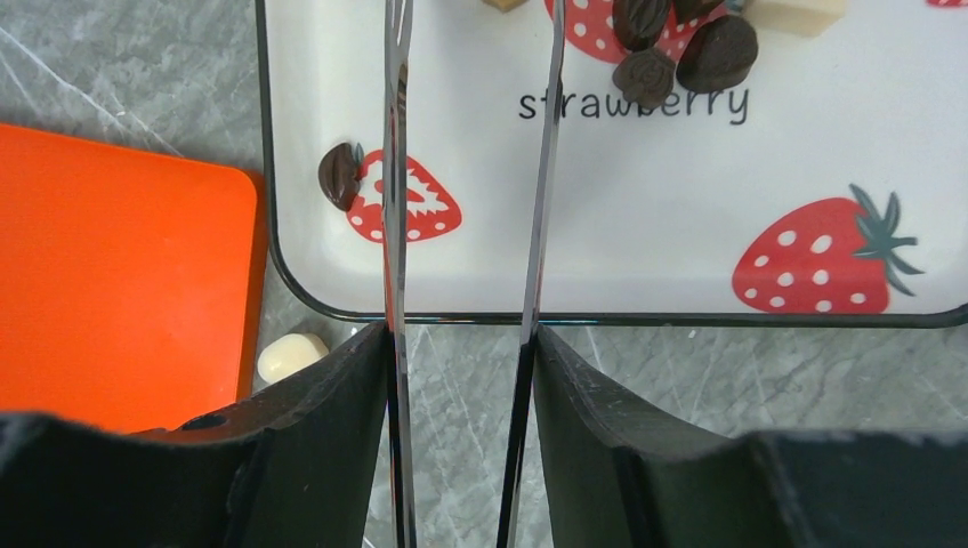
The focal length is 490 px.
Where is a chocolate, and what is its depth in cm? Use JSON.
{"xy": [720, 51], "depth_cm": 21.8}
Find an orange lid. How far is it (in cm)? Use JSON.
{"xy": [132, 242], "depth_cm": 26.4}
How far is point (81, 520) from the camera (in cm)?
3.8
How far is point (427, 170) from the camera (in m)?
0.247
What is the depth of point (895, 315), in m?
0.225
